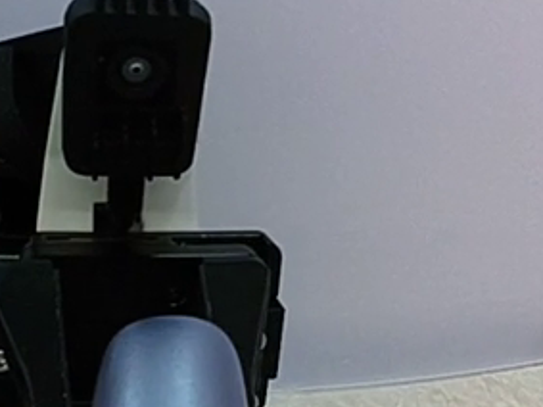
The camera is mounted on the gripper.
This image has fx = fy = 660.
<question>Can you tell if the surface at x=114, y=23 is closer to the camera than the surface at x=283, y=66? (Y/N)</question>
<answer>Y</answer>
<question>What depth would a depth sensor at the camera report for the surface at x=423, y=37? Answer in centimeters. A rough figure will do. Write numbers in words.</question>
<answer>sixty-six centimetres</answer>
<question>Is it more than 8 centimetres from the camera to the surface at x=12, y=313? (Y/N)</question>
<answer>Y</answer>
<question>Distance of the surface at x=81, y=242 from the lens? Answer in centimeters. A rough figure will do. Write numbers in words.</question>
<answer>nineteen centimetres</answer>
<question>Okay, the surface at x=488, y=106 versus the surface at x=478, y=311: which one's closer to the camera?</question>
<answer>the surface at x=488, y=106</answer>
<question>Estimate, in the real 3D scene, the distance from the surface at x=12, y=313 to the surface at x=478, y=311. Answer in centimeters. A rough figure will do. Write numbers in words.</question>
<answer>seventy-six centimetres</answer>
